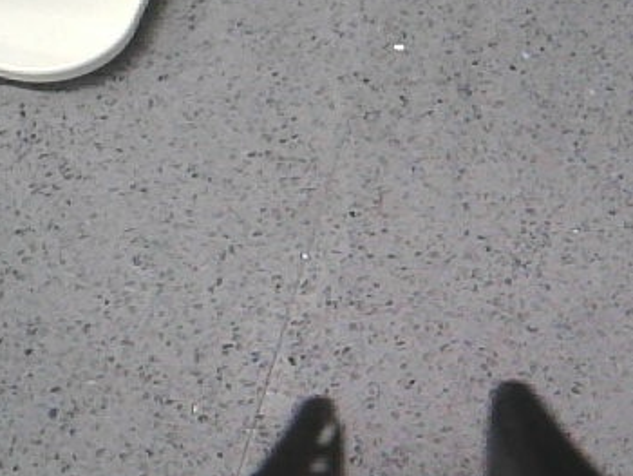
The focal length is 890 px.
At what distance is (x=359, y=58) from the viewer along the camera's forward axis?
1.191ft

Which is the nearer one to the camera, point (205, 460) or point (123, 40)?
point (205, 460)

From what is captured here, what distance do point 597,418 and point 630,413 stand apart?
1.1cm

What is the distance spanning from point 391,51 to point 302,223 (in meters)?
0.09

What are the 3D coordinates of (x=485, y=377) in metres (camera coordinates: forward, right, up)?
(0.297, 0.057, -0.047)

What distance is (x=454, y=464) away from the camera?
0.930 ft

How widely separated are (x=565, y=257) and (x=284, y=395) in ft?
0.37

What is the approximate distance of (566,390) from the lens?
0.29 metres

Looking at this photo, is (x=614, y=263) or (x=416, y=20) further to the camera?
(x=416, y=20)

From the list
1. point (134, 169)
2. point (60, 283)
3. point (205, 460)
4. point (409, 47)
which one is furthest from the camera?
point (409, 47)

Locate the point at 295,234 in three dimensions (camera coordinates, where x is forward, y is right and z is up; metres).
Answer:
(0.324, -0.007, 0.001)

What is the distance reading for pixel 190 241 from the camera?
32.2 centimetres

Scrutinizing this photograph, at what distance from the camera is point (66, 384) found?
11.71 inches

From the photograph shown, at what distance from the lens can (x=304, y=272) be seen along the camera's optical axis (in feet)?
1.04

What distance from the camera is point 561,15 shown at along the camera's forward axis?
376 millimetres

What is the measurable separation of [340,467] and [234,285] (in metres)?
0.22

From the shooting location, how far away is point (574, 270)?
1.037 ft

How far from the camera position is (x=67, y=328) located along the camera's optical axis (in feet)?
1.01

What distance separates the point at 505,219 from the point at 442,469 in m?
0.10

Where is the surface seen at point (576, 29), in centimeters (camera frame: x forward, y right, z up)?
(37.2, 11.1, 8.9)

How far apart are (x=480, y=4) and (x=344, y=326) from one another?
0.16 meters

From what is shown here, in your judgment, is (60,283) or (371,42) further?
(371,42)

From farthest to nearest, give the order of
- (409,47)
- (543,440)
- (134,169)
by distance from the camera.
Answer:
1. (409,47)
2. (134,169)
3. (543,440)
